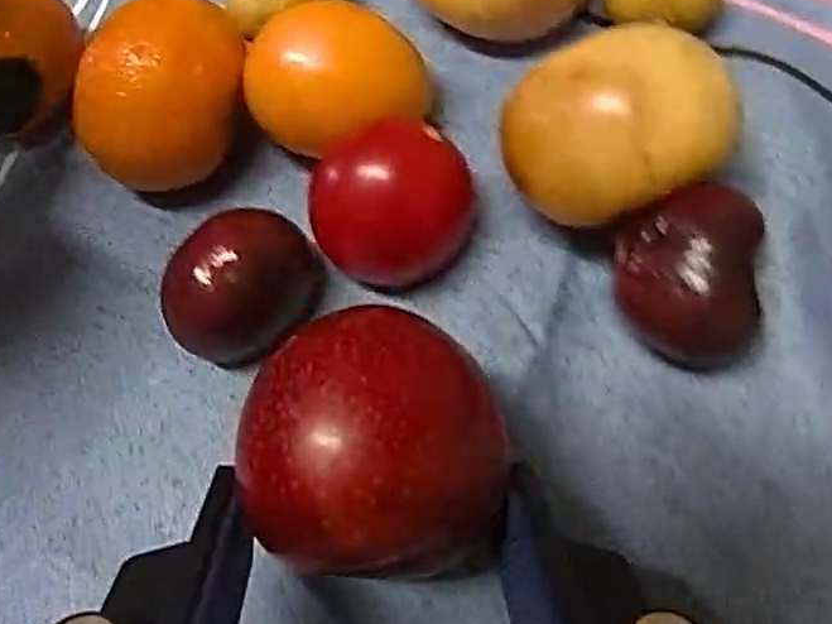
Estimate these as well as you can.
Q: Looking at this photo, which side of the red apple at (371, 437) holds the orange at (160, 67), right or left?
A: left
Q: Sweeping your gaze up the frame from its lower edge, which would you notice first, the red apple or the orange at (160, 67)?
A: the red apple
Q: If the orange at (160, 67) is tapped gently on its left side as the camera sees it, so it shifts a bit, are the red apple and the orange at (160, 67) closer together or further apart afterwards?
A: closer together
